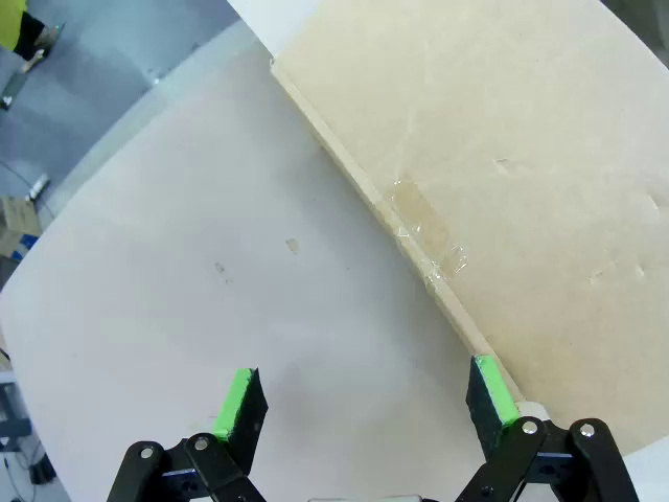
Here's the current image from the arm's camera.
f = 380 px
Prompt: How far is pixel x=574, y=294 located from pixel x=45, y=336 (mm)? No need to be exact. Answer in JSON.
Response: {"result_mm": 437}

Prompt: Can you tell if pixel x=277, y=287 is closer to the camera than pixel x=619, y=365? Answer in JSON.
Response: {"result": false}

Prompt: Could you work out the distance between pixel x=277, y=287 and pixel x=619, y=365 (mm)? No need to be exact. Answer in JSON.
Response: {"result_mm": 216}

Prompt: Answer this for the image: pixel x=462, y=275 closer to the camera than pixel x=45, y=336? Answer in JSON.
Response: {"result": true}

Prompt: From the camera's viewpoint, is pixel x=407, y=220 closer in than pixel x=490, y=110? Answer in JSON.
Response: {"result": false}

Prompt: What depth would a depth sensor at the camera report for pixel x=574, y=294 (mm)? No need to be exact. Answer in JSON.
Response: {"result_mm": 116}

